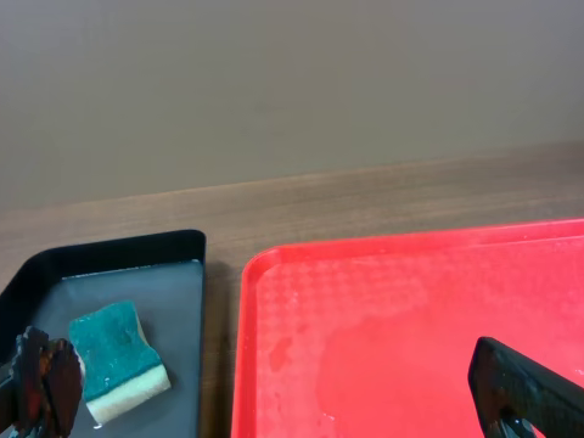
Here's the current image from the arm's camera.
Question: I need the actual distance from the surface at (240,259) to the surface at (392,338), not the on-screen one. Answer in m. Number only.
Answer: 0.188

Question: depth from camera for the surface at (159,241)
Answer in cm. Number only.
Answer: 41.5

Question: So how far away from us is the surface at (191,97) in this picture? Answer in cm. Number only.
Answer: 55.5

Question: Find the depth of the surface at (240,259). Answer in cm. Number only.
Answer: 43.7

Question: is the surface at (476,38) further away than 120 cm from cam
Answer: No

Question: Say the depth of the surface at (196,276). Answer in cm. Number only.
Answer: 40.5

